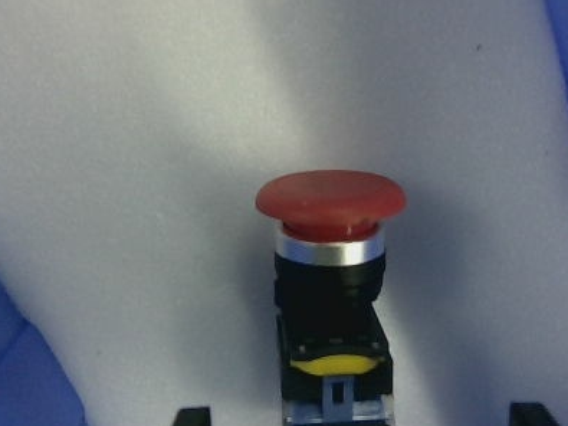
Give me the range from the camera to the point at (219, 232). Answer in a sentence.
Measured from the camera, the point at (219, 232) is 19.7 centimeters away.

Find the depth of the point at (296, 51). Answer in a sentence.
The distance between the camera and the point at (296, 51) comes out to 18.4 centimeters.

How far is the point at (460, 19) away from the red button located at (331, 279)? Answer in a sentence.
The 3D distance between the point at (460, 19) and the red button located at (331, 279) comes to 8.1 centimeters.

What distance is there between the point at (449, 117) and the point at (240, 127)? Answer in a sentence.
From the point at (449, 117) to the point at (240, 127) it is 6.0 centimeters.

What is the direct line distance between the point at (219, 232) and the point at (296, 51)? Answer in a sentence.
The real-world distance between the point at (219, 232) and the point at (296, 51) is approximately 5.7 centimeters.

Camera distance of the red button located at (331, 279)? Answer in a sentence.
Measured from the camera, the red button located at (331, 279) is 16.8 centimeters away.

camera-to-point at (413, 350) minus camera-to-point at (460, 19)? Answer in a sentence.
Along the optical axis, the point at (413, 350) is offset behind the point at (460, 19) by 2.8 centimeters.

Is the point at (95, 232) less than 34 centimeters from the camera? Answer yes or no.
yes

